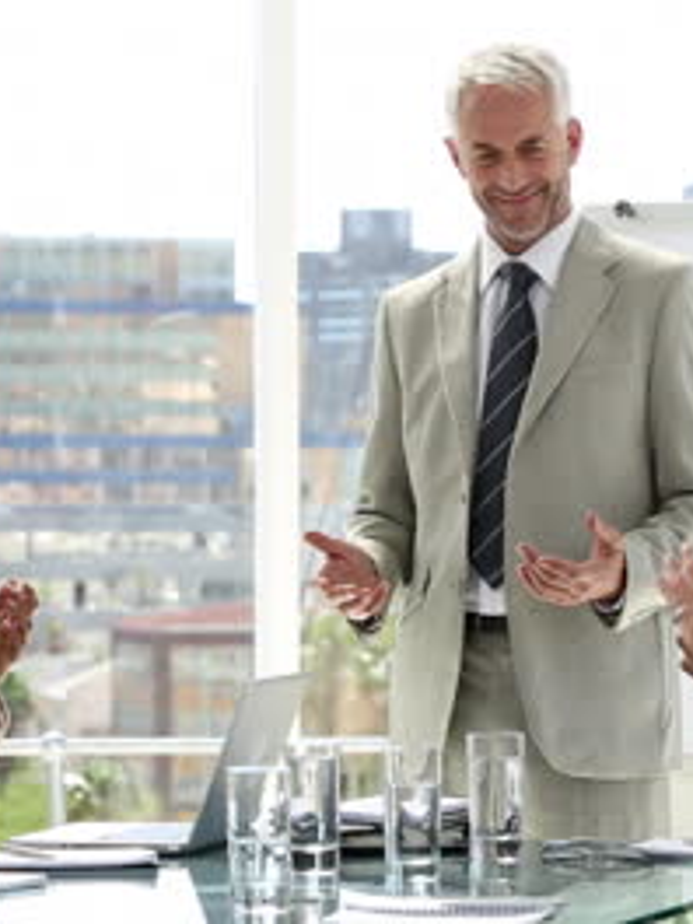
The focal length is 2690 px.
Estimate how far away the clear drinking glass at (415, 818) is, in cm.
312.5
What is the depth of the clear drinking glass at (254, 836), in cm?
275.6
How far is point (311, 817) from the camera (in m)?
2.904
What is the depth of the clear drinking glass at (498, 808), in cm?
312.1
